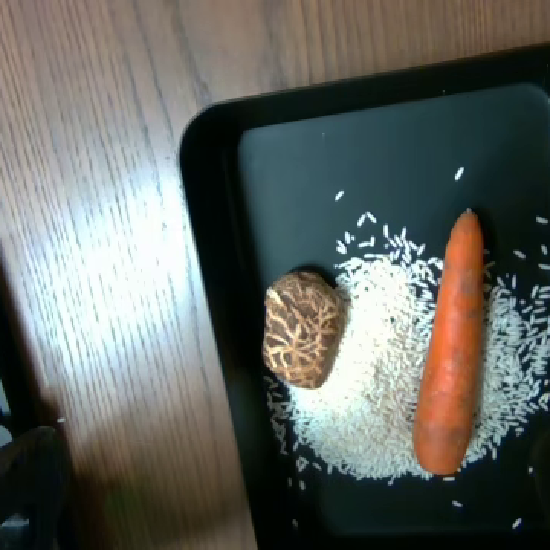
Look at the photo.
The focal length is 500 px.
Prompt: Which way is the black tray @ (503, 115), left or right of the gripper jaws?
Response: right

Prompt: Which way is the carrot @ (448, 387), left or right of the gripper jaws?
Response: right

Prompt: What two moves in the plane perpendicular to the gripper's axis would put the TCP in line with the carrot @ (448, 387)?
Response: right 2.9in; down 3.5in

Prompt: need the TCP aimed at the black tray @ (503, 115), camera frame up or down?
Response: up

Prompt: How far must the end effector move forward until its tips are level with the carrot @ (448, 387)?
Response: 5.1in

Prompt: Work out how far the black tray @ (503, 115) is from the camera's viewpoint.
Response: 9.4in

